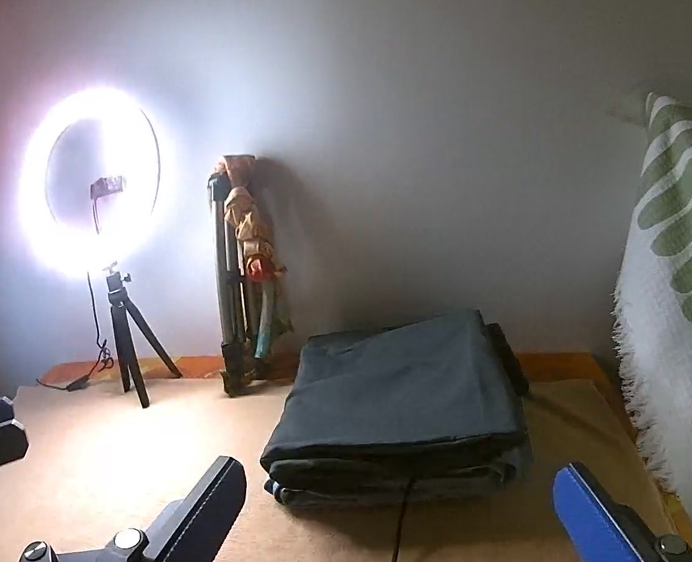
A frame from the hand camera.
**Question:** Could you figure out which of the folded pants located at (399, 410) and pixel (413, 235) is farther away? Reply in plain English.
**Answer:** When the folded pants located at (399, 410) and pixel (413, 235) are compared by camera distance, the farther is pixel (413, 235).

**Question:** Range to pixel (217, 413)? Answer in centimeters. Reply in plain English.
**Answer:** Pixel (217, 413) appears at a camera distance of 49.2 centimeters.

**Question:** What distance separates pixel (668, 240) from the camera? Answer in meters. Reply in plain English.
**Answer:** In camera coordinates, pixel (668, 240) has a depth of 0.327 meters.

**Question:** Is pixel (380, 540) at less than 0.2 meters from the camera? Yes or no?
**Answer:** no

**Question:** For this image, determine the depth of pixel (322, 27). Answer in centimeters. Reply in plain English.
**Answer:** Pixel (322, 27) has a depth from the camera of 44.1 centimeters.

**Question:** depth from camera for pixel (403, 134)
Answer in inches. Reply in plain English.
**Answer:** From the viewpoint of this photo, pixel (403, 134) is 18.8 inches away.

